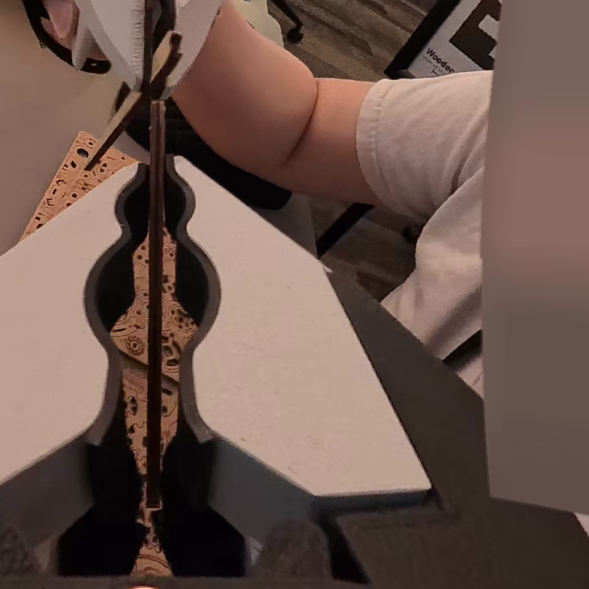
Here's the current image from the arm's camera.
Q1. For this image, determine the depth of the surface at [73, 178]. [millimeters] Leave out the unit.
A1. 401

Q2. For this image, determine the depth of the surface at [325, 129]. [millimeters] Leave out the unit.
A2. 477

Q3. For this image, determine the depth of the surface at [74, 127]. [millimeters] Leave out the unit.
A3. 436

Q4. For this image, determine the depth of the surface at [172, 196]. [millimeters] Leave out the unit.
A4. 118

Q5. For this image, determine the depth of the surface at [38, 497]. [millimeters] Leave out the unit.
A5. 66

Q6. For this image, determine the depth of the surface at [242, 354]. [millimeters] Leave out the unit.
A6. 83

